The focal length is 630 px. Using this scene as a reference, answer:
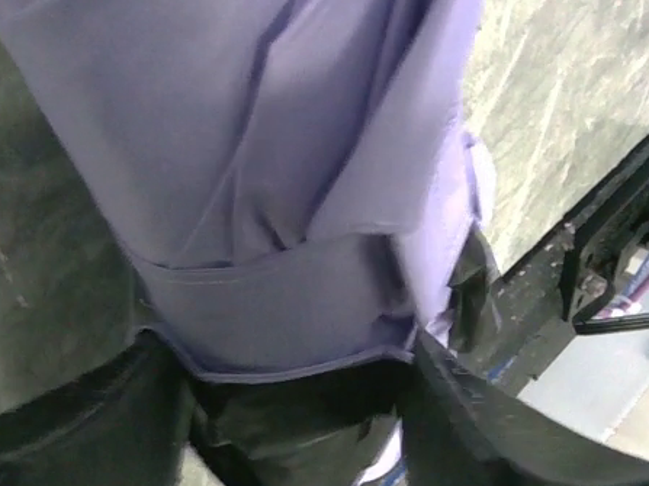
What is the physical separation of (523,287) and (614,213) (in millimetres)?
69

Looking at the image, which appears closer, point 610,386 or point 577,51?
point 577,51

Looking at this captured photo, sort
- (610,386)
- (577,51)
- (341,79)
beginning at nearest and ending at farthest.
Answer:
(341,79), (577,51), (610,386)

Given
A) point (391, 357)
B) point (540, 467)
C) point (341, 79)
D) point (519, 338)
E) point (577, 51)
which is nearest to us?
point (540, 467)

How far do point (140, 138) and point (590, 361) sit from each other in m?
0.479

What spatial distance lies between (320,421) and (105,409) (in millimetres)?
46

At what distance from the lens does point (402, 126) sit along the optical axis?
89 mm

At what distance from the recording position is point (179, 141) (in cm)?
9.0

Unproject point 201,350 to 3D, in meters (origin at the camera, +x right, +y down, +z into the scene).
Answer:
(-0.023, 0.020, 0.115)

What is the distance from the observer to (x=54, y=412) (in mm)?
86

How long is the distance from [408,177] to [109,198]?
46 mm

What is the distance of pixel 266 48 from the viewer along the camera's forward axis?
84 millimetres

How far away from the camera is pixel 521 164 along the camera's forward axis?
248mm

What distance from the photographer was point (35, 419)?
0.084 metres

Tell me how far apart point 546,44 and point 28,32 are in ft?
0.608

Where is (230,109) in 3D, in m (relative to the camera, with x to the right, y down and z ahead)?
(-0.013, -0.019, 0.088)

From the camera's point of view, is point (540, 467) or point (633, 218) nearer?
point (540, 467)

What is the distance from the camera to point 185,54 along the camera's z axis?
3.26 inches

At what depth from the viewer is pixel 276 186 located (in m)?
0.095

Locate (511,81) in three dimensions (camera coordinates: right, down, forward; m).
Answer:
(0.064, -0.055, 0.214)

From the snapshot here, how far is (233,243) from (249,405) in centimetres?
3.7

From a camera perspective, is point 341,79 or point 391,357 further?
point 391,357

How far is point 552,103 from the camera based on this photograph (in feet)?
0.798
